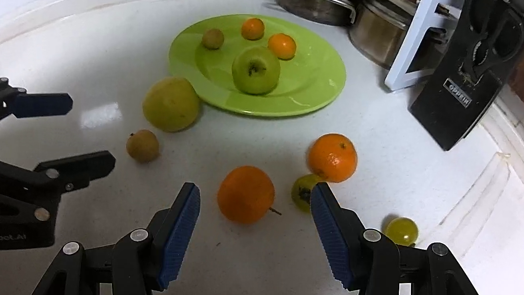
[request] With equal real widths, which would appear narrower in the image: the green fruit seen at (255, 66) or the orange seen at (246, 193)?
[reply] The green fruit.
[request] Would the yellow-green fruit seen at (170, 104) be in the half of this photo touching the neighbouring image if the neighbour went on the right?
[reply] No.
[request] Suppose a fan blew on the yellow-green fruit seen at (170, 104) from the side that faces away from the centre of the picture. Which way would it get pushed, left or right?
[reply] Right.
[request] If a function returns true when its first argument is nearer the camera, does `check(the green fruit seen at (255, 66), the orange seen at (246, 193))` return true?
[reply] No.
